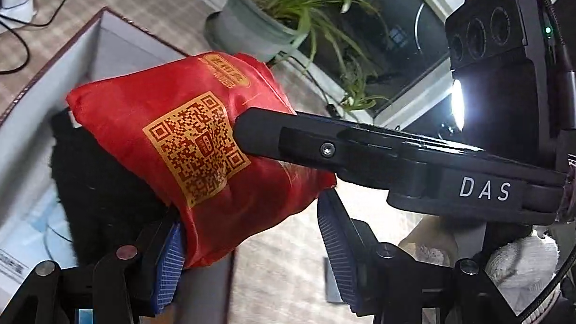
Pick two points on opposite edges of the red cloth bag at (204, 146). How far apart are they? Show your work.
Physical size ≈ 8.4 cm
Endpoints: (156, 67), (256, 232)
Size in pixels = √((256 - 156)² + (232 - 67)²) = 193 px
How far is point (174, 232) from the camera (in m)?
0.09
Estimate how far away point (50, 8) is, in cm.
31.5
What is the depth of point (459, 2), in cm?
42.7
